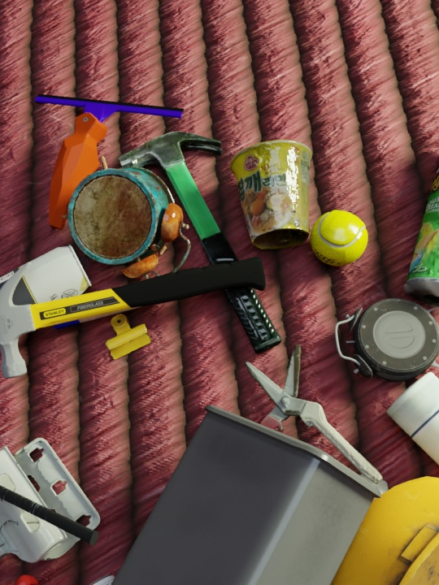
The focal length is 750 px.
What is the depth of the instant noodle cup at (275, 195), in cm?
89.9
